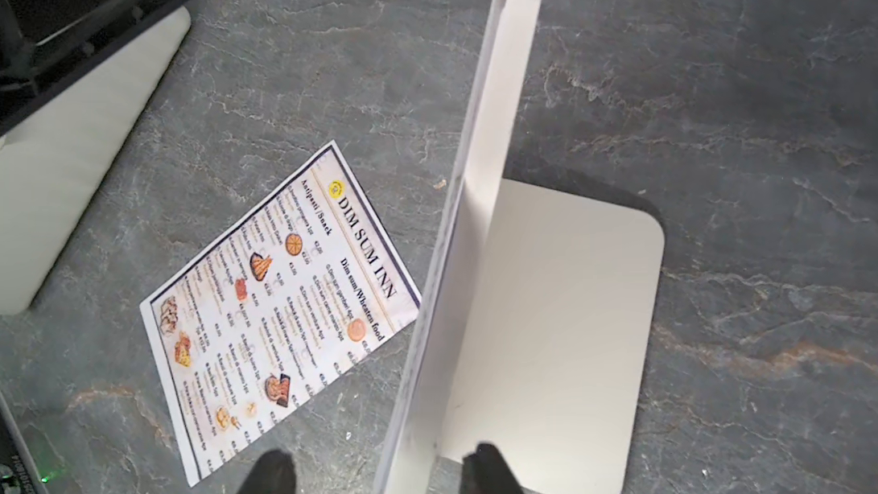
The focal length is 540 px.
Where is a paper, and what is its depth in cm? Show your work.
Position in the image: (296, 291)
Endpoints: (164, 389), (380, 224)
Apparent size = √((380 − 164)² + (389 − 224)²) = 272 px
Real size ≈ 20.8 cm
Depth = focal length × real size / apparent size = 540 × 20.8 / 272 = 41.3 cm
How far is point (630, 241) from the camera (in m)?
0.301
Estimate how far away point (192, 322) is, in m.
0.420
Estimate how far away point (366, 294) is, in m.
0.364
